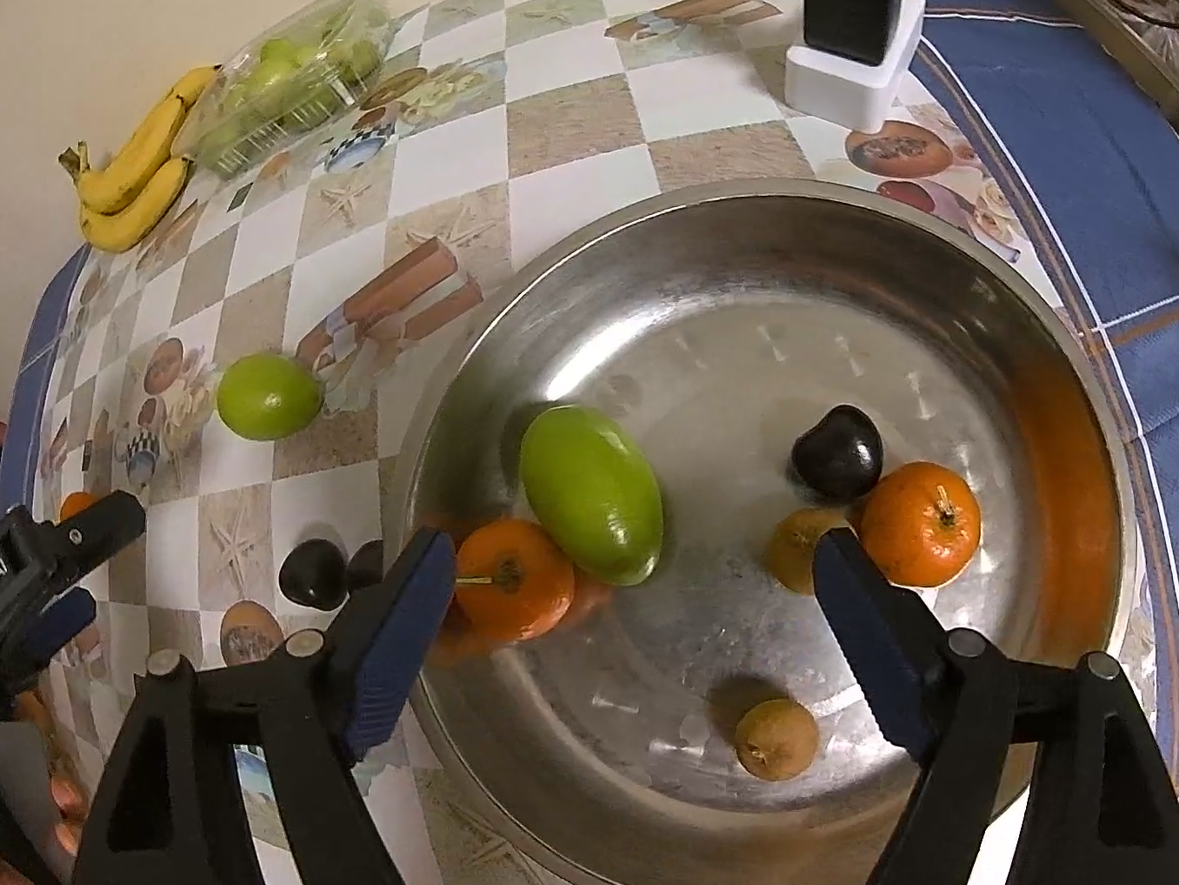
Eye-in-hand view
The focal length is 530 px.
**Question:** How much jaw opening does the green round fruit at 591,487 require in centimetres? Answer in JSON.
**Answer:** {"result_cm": 3.5}

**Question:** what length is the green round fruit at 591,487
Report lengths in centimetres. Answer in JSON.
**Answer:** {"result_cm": 5.5}

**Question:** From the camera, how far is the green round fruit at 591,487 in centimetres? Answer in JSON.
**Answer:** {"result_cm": 14.2}

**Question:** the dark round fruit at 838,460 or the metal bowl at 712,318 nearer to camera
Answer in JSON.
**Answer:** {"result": "dark round fruit"}

